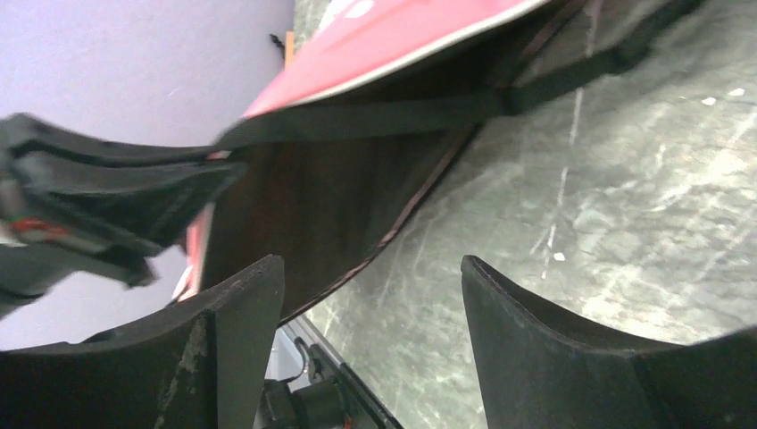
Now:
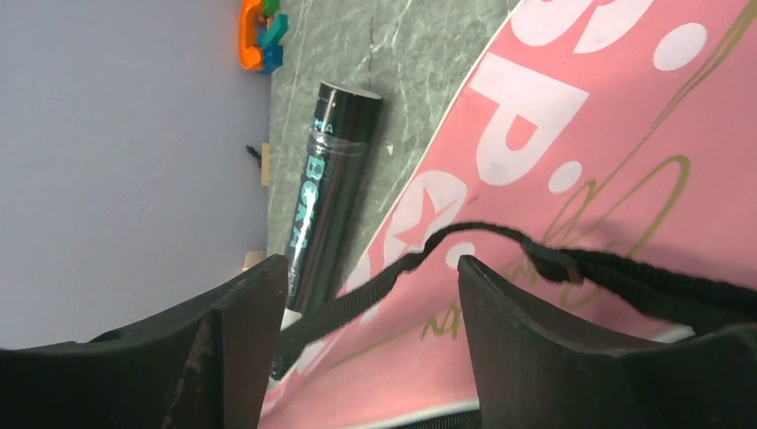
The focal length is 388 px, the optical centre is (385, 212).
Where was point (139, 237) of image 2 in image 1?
[162, 120]
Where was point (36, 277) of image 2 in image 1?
hidden
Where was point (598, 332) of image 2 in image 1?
on the gripper
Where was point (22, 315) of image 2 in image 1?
hidden
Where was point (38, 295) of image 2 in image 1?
hidden
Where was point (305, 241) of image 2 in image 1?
hidden
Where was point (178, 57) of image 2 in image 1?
out of view
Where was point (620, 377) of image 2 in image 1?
on the gripper
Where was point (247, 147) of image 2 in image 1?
[271, 35]
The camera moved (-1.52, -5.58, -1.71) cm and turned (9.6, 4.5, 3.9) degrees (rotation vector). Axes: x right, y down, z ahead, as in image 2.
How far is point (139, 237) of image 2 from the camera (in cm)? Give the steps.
Same point in image 1: (162, 120)
Lens distortion: small
Without the rotation = (162, 120) rotated by (-9.6, -4.5, -3.9) degrees = (121, 200)
Parallax in y = 200 - 237 = -37 px
Pixels from centre = 200 - 212 = -12 px
Depth = (focal length * move down - pixels from centre * move ahead) / parallax = (388 * (-5.58) - (-12) * (-1.71)) / (-37) = (-2165.04 - 20.52) / (-37) = -2185.56 / (-37) = 59.1 cm
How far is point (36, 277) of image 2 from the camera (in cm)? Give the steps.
Same point in image 1: hidden, so can't triangulate
Estimated depth: about 51.9 cm
